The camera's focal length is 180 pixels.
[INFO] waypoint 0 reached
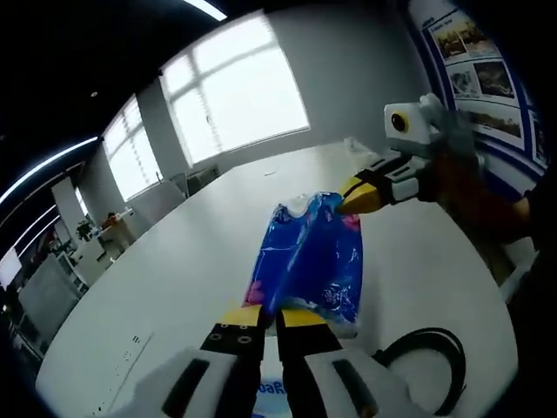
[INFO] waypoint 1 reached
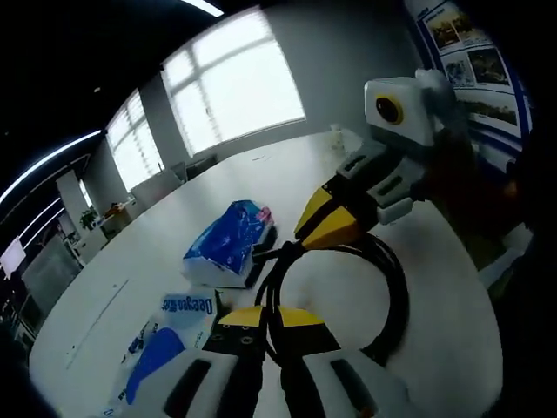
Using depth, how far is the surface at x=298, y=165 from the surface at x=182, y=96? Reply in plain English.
A string stretched from the surface at x=298, y=165 to the surface at x=182, y=96 would measure 2.583 m.
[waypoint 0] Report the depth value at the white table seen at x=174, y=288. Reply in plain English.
The image puts the white table seen at x=174, y=288 at a depth of 0.340 m.
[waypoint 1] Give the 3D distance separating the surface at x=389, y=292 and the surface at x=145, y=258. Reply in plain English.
The segment joining the surface at x=389, y=292 and the surface at x=145, y=258 has a length of 0.471 m.
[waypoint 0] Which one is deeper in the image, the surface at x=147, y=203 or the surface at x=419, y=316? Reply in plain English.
When the surface at x=419, y=316 and the surface at x=147, y=203 are compared by camera distance, the farther is the surface at x=147, y=203.
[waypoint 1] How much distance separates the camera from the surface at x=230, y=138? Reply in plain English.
Judging by eye, the surface at x=230, y=138 is 2.180 m from the camera.
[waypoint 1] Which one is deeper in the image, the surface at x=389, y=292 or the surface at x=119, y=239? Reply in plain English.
Of the surface at x=119, y=239 and the surface at x=389, y=292, the one farther from the camera is the surface at x=119, y=239.
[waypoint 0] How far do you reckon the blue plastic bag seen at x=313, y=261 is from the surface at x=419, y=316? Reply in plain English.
The actual distance between the blue plastic bag seen at x=313, y=261 and the surface at x=419, y=316 is close to 0.168 m.
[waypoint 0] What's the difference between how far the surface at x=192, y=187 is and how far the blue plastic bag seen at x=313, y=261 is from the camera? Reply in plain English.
From the viewpoint, the surface at x=192, y=187 is farther than the blue plastic bag seen at x=313, y=261 by approximately 1.819 m.
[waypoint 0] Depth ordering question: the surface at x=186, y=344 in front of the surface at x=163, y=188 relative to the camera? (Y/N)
Y
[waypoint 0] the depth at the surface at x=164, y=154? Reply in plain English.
From where the picture was taken, the surface at x=164, y=154 is about 2.359 m away.
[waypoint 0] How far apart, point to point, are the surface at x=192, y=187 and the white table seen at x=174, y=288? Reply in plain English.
The distance of the surface at x=192, y=187 from the white table seen at x=174, y=288 is about 1.849 m.
